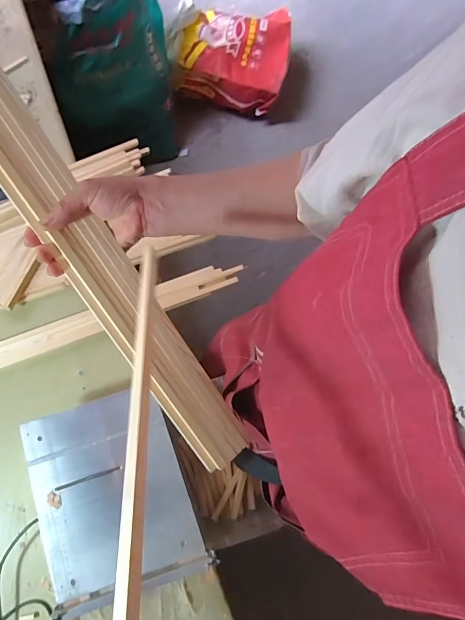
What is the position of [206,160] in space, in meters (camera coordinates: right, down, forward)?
(-0.167, -0.733, 1.966)

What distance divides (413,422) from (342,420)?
53 mm

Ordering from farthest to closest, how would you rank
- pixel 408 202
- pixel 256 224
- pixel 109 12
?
pixel 109 12 > pixel 256 224 > pixel 408 202

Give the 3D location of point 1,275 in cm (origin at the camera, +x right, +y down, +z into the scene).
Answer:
(-48.0, -6.7, 69.2)

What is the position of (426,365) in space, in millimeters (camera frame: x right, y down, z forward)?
(105, 35, 230)

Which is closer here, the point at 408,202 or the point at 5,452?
the point at 408,202

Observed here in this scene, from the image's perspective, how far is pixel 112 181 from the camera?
16.19 inches

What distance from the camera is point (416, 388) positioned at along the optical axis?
0.236 m

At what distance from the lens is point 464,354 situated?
0.709 feet

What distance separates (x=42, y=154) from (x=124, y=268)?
0.485 feet

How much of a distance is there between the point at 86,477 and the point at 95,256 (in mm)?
362

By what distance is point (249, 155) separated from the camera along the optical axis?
205.0 centimetres

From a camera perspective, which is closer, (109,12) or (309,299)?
(309,299)

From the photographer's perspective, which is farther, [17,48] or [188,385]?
[17,48]

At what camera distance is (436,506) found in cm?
22.8

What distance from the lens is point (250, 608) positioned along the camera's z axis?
1400 millimetres

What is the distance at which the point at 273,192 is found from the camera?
46.7cm

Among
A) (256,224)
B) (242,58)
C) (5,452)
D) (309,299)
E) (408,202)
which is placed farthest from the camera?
(242,58)

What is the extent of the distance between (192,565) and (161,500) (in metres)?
0.105

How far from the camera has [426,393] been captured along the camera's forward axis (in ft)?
0.760

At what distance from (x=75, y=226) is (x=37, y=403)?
0.424m

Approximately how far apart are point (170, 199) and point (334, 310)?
255mm

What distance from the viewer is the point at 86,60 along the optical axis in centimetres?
135.0
